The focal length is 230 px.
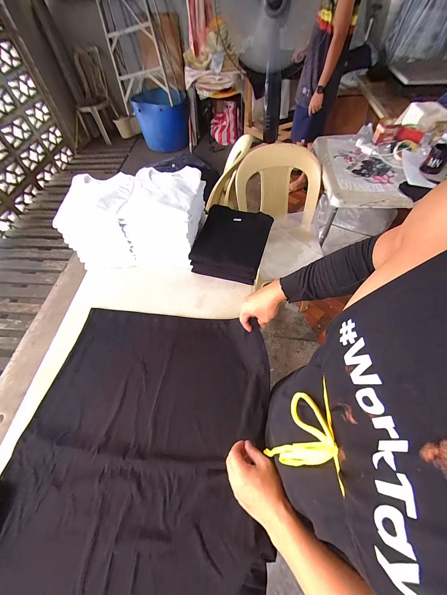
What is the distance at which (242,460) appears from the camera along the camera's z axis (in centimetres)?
43.4

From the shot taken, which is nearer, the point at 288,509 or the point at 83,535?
the point at 288,509

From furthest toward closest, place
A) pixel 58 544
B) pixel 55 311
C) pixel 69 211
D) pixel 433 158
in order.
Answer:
pixel 55 311
pixel 433 158
pixel 69 211
pixel 58 544

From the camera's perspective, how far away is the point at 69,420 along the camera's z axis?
0.575m

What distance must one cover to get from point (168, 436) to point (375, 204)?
3.837 feet

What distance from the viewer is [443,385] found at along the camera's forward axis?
15.1 cm

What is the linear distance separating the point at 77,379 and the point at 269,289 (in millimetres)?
563

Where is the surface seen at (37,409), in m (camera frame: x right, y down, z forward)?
(-0.470, 0.284, 0.592)

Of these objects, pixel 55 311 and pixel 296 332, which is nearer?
pixel 296 332

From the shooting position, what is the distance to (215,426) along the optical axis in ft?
1.847

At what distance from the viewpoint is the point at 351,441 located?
228 millimetres

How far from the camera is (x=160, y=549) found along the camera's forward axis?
45.1cm

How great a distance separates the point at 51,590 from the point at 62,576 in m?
0.022

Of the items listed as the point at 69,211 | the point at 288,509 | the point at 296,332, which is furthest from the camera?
the point at 296,332

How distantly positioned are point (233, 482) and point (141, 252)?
68.0cm

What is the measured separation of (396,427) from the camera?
0.179 m

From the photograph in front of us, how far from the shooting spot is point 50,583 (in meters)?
0.429

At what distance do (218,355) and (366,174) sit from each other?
3.715 ft

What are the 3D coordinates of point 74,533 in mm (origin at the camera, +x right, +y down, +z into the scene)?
(-294, 467, 462)

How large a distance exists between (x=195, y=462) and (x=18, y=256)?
2.617m

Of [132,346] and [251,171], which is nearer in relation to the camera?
[132,346]

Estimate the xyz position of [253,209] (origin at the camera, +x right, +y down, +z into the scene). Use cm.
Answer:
(31.9, -93.6, 248.8)

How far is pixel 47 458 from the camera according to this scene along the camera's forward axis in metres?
0.531
